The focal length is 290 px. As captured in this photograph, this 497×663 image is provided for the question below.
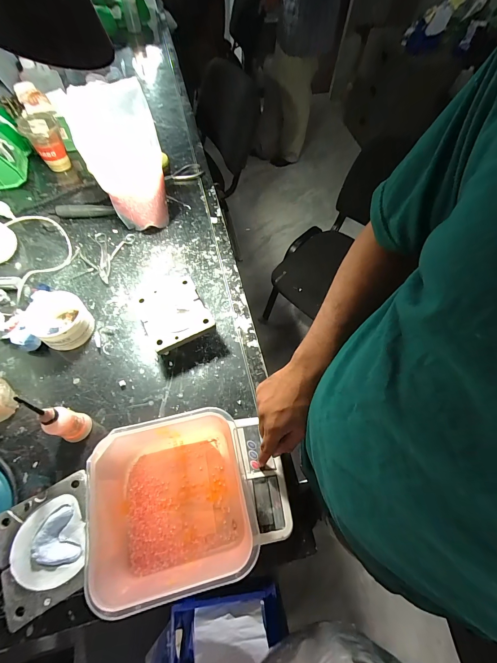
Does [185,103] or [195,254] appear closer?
[195,254]

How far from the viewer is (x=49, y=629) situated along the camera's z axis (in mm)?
354

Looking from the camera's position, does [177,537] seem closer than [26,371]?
Yes

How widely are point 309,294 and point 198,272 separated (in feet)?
1.739

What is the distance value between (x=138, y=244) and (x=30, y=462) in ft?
1.555

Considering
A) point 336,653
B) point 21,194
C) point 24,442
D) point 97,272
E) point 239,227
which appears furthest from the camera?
point 239,227

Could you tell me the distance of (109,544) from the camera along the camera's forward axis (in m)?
0.324

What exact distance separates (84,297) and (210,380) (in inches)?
12.73

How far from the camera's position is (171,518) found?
0.377 m

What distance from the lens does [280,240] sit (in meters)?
1.864

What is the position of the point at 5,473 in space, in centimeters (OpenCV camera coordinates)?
(-36.3, 21.1, 42.8)

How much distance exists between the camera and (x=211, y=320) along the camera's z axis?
1.700ft

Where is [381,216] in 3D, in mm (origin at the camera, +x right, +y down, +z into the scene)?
(156, -134, 335)

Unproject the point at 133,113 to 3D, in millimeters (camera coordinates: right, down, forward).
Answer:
(-213, -406, 533)

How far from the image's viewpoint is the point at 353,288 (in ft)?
1.210

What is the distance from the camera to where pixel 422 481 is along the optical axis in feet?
0.596

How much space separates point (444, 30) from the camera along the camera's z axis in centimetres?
169.9

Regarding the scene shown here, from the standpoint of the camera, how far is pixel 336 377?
11.30 inches

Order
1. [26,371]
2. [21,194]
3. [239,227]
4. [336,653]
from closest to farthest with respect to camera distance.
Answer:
[336,653], [26,371], [21,194], [239,227]

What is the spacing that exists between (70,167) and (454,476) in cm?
105.0

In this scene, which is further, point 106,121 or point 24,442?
point 106,121

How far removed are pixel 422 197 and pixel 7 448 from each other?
65.5cm

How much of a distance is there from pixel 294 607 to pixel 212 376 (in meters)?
1.021
